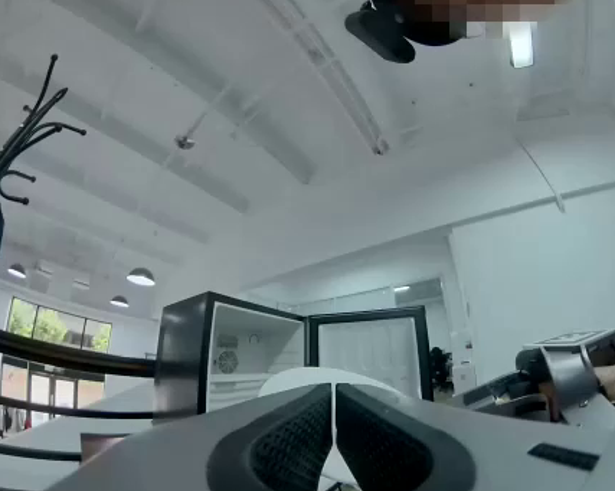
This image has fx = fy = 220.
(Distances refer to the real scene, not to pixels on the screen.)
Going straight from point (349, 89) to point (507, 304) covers 3.12m.
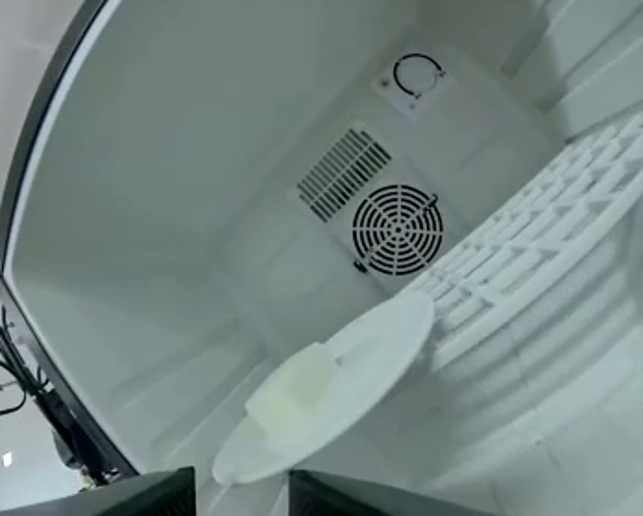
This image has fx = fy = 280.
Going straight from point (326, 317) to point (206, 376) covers 0.14m.
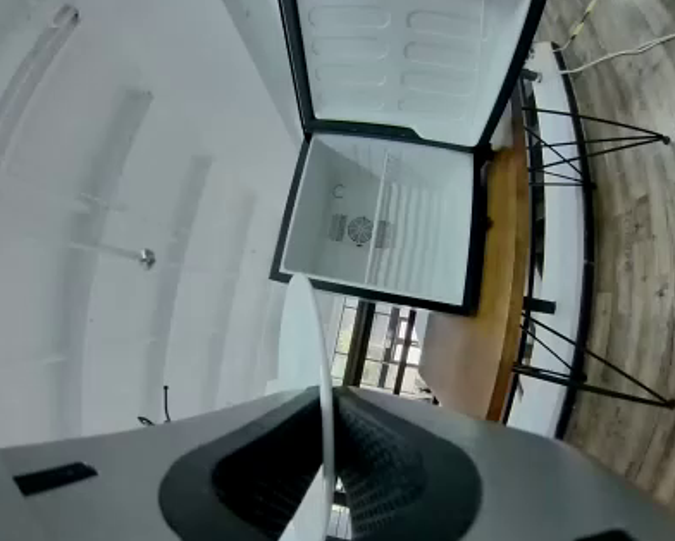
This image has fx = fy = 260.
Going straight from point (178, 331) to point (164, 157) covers 2.75m.
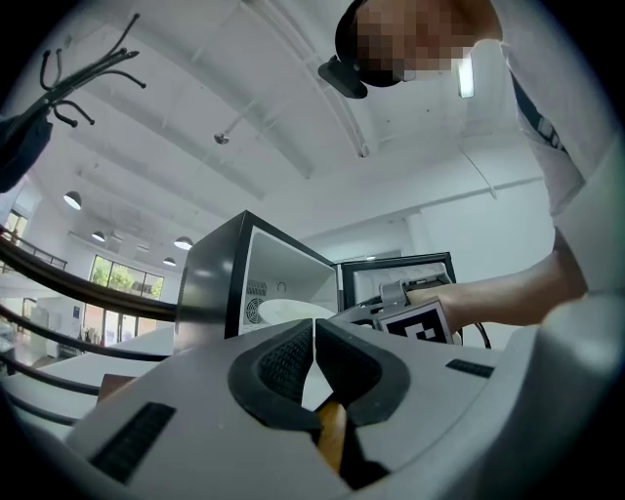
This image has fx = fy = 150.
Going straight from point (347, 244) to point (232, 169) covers 3.56m.
